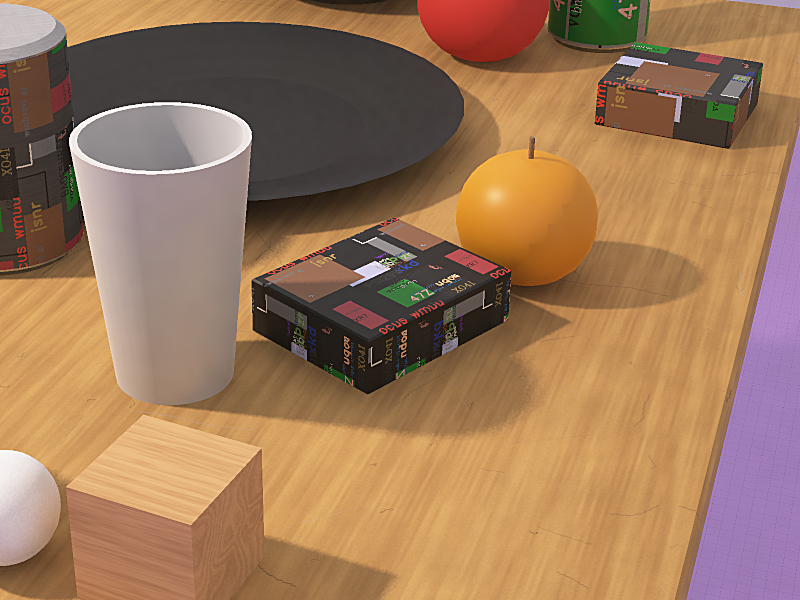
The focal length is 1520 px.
How far away from the viewer does the spot at column 159, row 542 sit in cm? No need to be exact.
=> It's about 49 centimeters away.
How far away from the viewer does the plate at column 285, row 95 sit in cm? No need to be exact.
=> It's about 91 centimeters away.
How far away from the viewer does the cube at column 167, row 516 sit in cm? No need to be exact.
=> It's about 48 centimeters away.
How far away from the viewer does the spot at column 683, row 119 sit in cm? No need to be exact.
=> It's about 86 centimeters away.
How far away from the viewer does the spot at column 688, row 329 sit in cm? No need to be exact.
=> It's about 68 centimeters away.
How far away from the viewer does the cup at column 166, row 242 sit in cm? No need to be exact.
=> It's about 58 centimeters away.
